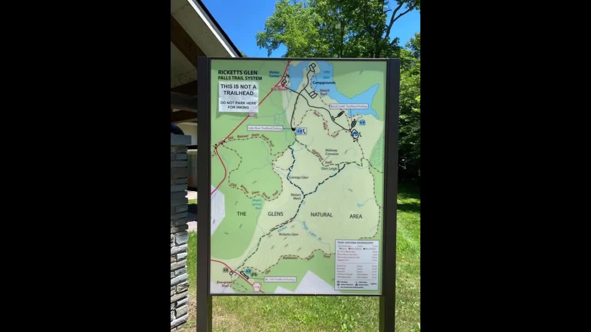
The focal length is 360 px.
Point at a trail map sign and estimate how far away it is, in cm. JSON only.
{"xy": [299, 174], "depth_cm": 164.2}
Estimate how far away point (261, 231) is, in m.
1.636
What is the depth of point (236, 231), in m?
1.629
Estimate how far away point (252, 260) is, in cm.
163.3
